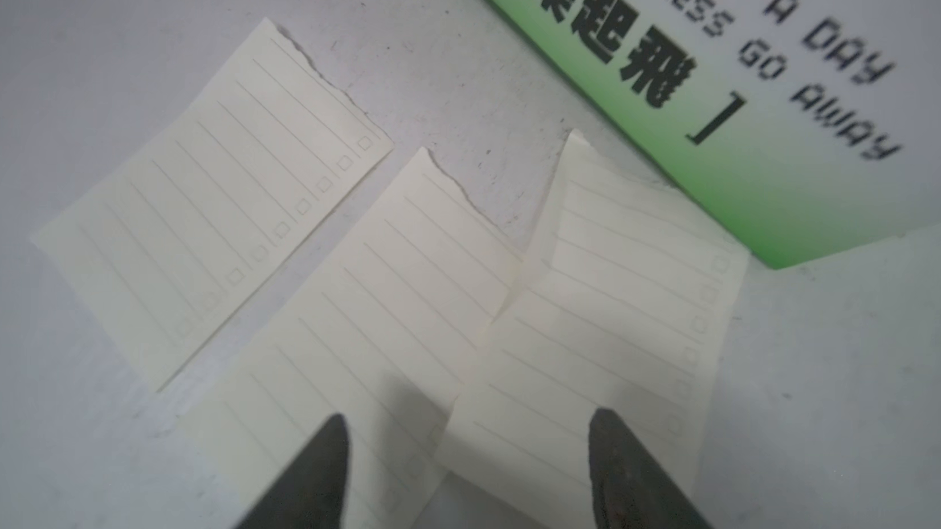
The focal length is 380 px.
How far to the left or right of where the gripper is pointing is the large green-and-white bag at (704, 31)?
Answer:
Probably 0.064 metres right.
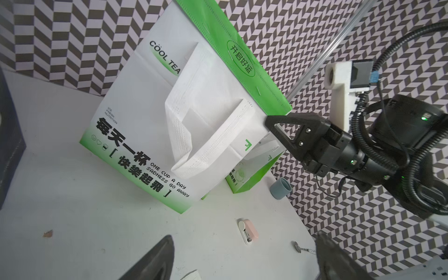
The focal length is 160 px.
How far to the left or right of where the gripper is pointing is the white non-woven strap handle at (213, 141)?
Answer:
Probably 0.033 metres left.
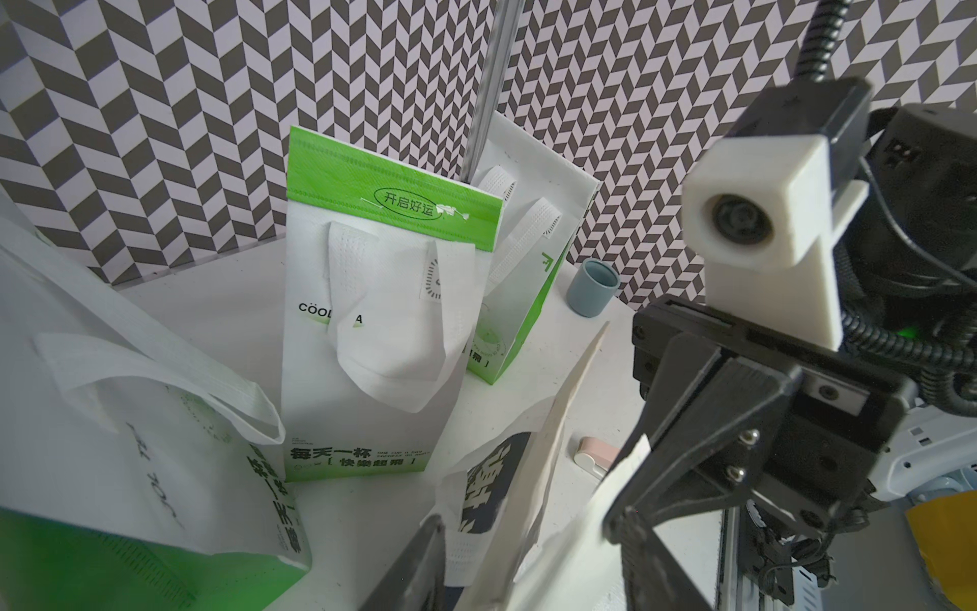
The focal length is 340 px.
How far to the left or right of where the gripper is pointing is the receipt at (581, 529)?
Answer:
Probably 0.020 metres right.
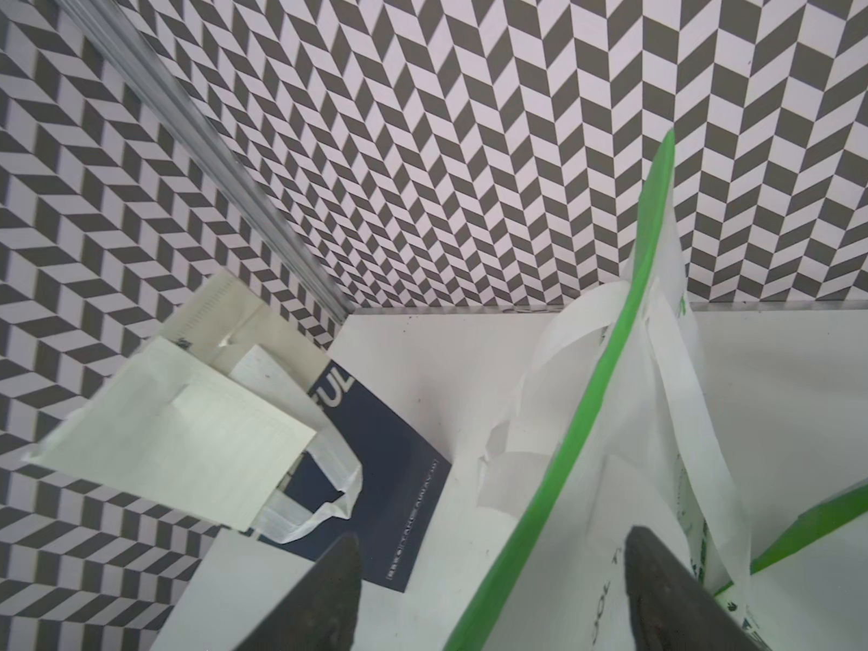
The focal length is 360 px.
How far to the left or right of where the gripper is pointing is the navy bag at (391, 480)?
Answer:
Probably 0.081 metres left.
